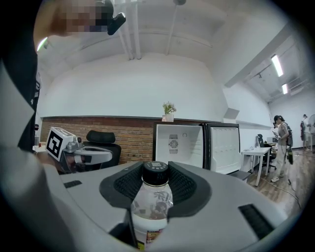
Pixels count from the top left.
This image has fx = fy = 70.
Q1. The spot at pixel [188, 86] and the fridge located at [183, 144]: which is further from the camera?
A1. The spot at pixel [188, 86] is farther.

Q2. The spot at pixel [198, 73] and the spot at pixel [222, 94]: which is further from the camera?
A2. The spot at pixel [198, 73] is farther.

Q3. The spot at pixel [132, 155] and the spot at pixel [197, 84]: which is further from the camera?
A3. The spot at pixel [197, 84] is farther.

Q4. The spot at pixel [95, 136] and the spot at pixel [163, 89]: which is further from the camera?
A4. The spot at pixel [163, 89] is farther.

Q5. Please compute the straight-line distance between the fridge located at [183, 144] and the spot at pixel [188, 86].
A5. Estimated: 1.099 metres.

